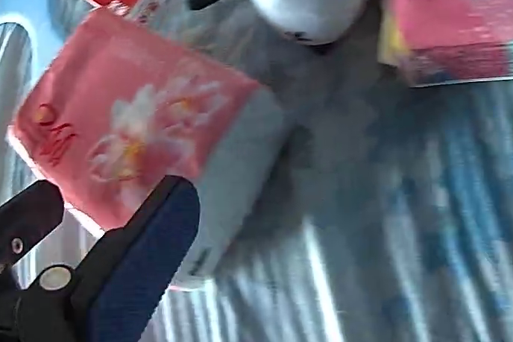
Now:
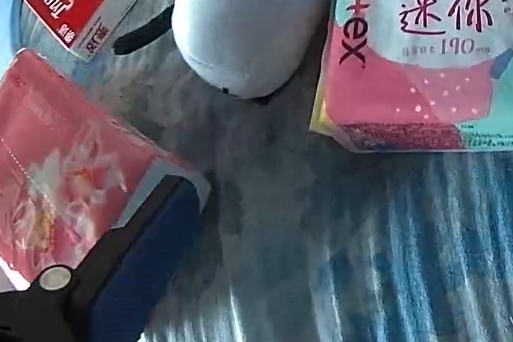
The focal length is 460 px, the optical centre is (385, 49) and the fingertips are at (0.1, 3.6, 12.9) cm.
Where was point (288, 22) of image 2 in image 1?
out of view
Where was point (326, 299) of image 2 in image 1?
[398, 221]
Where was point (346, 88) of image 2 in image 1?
[415, 18]
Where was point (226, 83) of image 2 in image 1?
[303, 27]
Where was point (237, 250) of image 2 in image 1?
[311, 186]
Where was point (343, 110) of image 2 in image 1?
[414, 36]
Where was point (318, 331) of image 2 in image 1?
[392, 253]
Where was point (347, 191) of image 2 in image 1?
[409, 122]
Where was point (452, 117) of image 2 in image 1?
[506, 35]
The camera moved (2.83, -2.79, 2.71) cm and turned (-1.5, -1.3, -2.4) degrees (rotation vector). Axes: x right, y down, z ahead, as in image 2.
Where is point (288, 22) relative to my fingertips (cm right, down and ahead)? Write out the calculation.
In image 1: out of view, so can't triangulate
Depth ≈ 16.4 cm
Right of the camera = (x - centre x) × depth / focal length = (288 - 385) × 16.4 / 460 = -3.5 cm
Down from the camera = (y - centre y) × depth / focal length = (22 - 49) × 16.4 / 460 = -1.0 cm
From the fingertips = (right, down, depth) - fingertips = (-3.5, -1.0, 16.4) - (0.1, 3.6, 12.9) = (-3.6, -4.6, 3.5) cm
Would closing now pinch that exact spot? no
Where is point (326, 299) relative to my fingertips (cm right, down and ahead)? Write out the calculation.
In image 1: (398, 221)
Lens distortion: too large to triangulate
Depth ≈ 15.1 cm
Right of the camera ≈ -2.2 cm
Down from the camera ≈ 9.3 cm
From the fingertips = (right, down, depth) - fingertips = (-2.2, 9.3, 15.1) - (0.1, 3.6, 12.9) = (-2.3, 5.7, 2.2) cm
Would closing now pinch that exact spot? no
